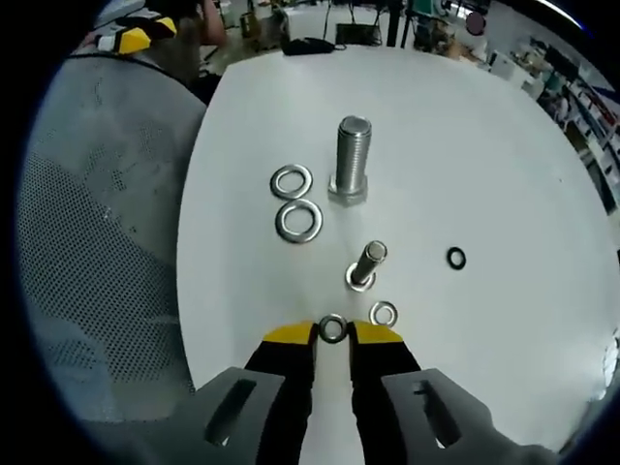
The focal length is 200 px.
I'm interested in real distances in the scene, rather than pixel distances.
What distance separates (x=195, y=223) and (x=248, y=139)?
0.106 metres

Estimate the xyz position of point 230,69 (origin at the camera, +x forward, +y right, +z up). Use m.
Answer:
(0.317, -0.210, 0.369)

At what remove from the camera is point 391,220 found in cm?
15.3

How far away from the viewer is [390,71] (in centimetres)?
27.1

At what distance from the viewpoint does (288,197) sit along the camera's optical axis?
6.41 inches

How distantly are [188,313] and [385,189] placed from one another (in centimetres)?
19.2

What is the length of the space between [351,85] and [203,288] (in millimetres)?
308

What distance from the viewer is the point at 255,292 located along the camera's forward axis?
0.444 feet

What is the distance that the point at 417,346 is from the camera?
0.378 feet

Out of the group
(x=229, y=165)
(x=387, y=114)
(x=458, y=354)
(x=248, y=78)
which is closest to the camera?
(x=458, y=354)

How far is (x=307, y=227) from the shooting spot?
15.3 cm

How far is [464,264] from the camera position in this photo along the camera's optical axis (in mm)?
134

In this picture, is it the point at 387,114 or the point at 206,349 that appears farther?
the point at 387,114

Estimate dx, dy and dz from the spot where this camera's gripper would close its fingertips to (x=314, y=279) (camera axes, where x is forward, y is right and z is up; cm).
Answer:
(1.0, -1.7, 2.3)

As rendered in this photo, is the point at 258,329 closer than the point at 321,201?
Yes

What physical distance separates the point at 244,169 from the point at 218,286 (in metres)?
0.111

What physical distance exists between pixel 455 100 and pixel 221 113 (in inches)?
14.68

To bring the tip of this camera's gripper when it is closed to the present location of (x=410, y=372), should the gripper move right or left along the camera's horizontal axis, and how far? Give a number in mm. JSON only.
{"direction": "right", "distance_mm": 21}

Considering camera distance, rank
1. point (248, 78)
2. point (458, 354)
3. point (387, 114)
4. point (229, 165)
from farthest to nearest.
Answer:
point (248, 78)
point (387, 114)
point (229, 165)
point (458, 354)

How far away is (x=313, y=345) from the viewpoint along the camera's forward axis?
8.4cm

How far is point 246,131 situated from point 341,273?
0.620ft

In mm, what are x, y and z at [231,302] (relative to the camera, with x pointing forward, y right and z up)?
(133, -67, -51)

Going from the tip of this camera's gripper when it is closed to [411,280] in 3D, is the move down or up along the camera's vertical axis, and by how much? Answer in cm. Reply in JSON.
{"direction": "up", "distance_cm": 2.1}

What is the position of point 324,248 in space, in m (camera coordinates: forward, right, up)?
(0.146, 0.001, -0.011)

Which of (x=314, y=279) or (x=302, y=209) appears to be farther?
(x=302, y=209)

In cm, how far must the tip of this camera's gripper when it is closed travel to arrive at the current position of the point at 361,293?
2.1

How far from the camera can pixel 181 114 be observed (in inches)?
8.26
